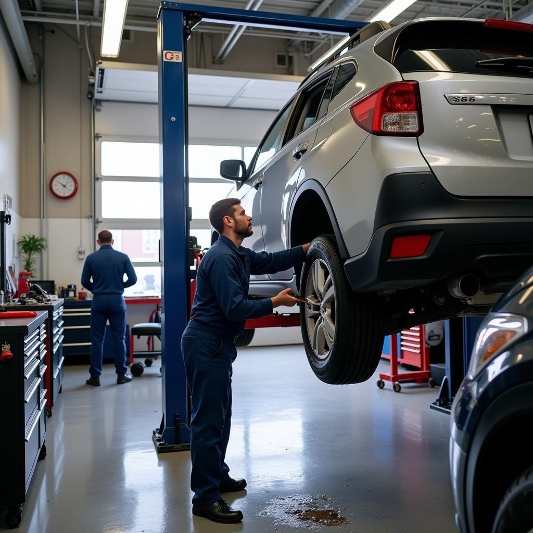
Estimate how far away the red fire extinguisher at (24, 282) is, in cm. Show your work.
Opposite edges: (22, 270), (19, 298)
Actual size ≈ 30.7 cm
Apparent size = √((22 − 19)² + (298 − 270)²) = 28 px
Focal length ≈ 580 px
Distance = focal length × actual size ÷ apparent size = 580 × 30.7 ÷ 28 = 635.9 cm
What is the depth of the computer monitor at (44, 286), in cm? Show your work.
Opposite edges: (30, 282), (54, 282)
Actual size ≈ 32.4 cm
Apparent size = 54 − 30 = 24 px
Distance = focal length × actual size ÷ apparent size = 580 × 32.4 ÷ 24 = 783.0 cm
